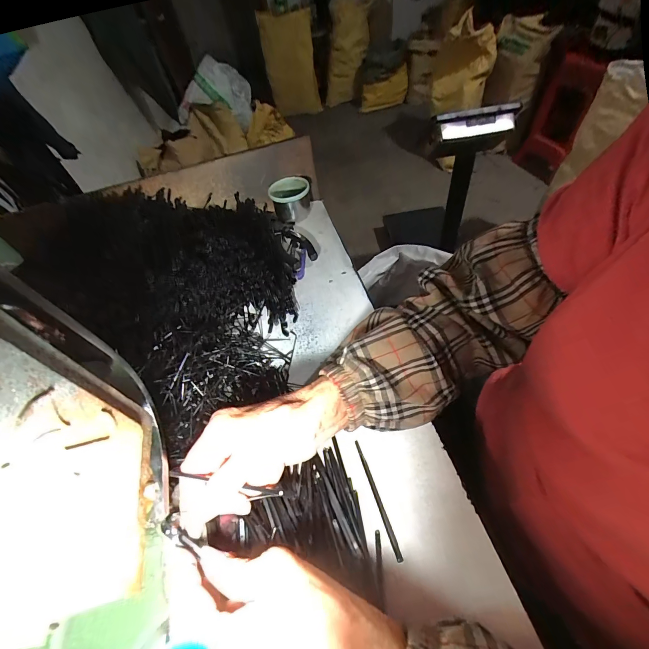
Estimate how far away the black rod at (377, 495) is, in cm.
28.7
